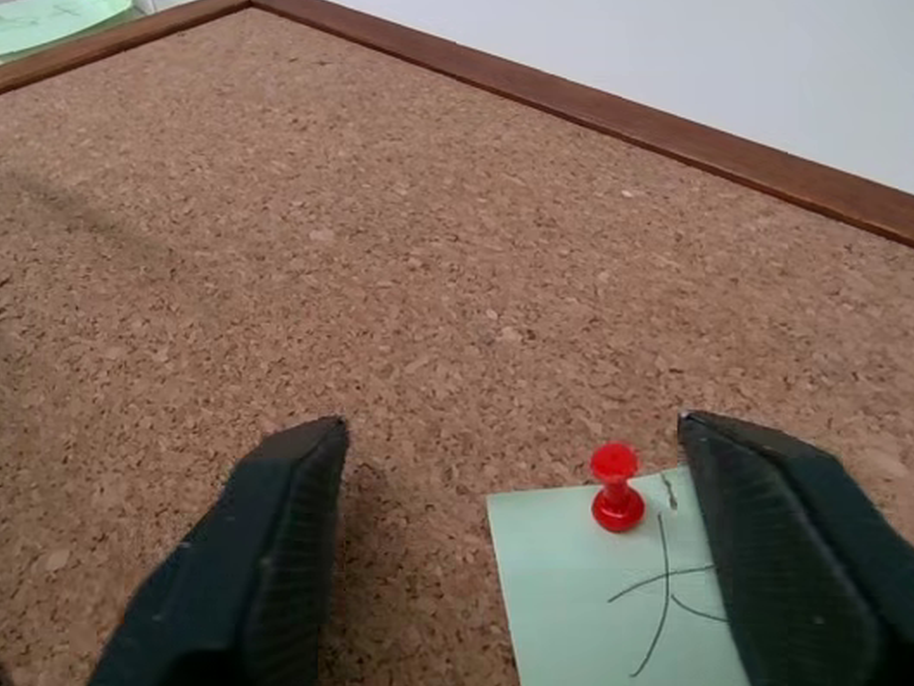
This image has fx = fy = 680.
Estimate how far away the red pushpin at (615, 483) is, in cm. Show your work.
Physical span ≈ 1.3 cm
Edge pixels: (614, 442), (618, 531)
Span in pixels = √((618 - 614)² + (531 - 442)²) = 89 px
Depth = focal length · physical span / span in pixels = 680 · 1.3 / 89 = 9.9 cm
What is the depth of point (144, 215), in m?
0.163
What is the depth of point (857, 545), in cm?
6.8
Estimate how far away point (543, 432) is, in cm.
11.3
